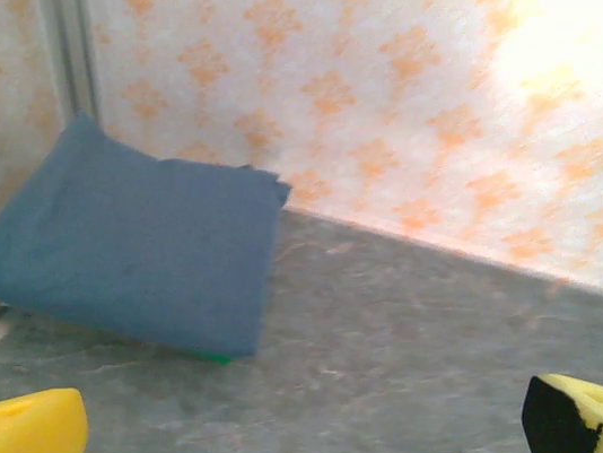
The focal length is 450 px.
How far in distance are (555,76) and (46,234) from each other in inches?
19.03

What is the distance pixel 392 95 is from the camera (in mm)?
475

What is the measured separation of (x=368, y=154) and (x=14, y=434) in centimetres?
48.3

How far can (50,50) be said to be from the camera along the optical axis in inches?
18.47

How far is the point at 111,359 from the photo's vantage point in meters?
0.39

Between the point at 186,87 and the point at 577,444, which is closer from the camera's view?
the point at 577,444

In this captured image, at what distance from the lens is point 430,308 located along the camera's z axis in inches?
19.49

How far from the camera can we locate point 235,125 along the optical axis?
1.750 ft

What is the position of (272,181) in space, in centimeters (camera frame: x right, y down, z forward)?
(-3.0, -4.7, 46.2)

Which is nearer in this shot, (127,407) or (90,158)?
(127,407)

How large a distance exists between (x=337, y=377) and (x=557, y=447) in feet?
1.13

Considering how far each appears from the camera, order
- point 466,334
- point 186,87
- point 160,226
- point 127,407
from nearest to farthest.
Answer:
point 127,407 < point 160,226 < point 466,334 < point 186,87

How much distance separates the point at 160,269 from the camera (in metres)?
0.36

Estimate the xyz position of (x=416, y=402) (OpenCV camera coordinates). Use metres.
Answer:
(0.106, 0.162, 0.406)

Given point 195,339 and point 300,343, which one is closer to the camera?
point 195,339

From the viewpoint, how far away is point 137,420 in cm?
35.1

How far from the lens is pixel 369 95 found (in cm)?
47.9

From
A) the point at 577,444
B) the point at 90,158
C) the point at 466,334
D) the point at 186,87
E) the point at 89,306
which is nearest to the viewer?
the point at 577,444

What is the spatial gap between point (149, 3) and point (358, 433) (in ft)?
1.53

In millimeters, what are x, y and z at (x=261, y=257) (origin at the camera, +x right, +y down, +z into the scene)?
(-36, 27, 394)

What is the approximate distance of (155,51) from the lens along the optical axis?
49.5 centimetres

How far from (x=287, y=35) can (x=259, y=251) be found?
0.23m

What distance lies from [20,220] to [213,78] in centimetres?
25.4
